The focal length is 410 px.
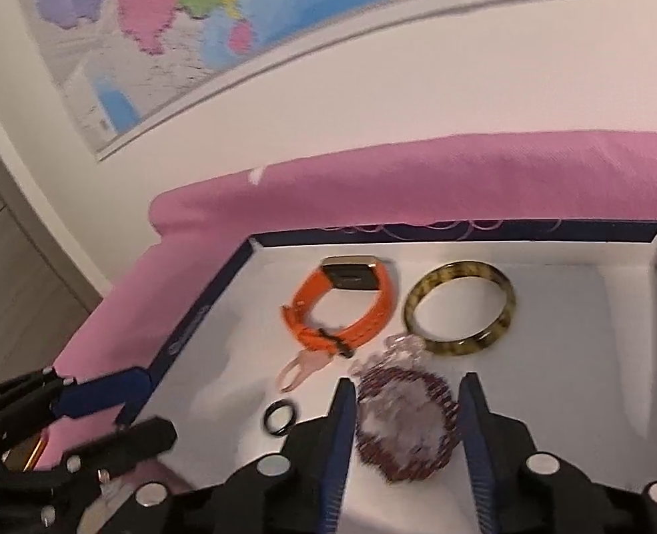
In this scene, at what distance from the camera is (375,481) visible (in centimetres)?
16.2

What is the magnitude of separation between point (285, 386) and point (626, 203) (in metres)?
0.240

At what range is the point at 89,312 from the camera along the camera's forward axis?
133.0 centimetres

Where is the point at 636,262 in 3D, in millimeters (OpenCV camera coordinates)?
(157, -4, 168)

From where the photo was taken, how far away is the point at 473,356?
0.606ft

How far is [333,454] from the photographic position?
0.283 feet

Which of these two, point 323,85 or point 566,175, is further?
point 323,85

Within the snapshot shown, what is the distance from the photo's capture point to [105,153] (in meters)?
0.640

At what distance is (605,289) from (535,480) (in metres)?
0.150

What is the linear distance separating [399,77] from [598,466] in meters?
0.273

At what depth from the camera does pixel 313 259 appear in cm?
30.5

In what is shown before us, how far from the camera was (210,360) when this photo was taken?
281mm

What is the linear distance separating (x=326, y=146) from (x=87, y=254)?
50.48 inches

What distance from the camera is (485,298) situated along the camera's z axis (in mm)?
208

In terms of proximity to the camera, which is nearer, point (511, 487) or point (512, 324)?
point (511, 487)

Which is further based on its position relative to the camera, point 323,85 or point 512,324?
point 323,85

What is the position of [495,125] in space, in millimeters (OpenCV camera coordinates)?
(113, -101, 257)
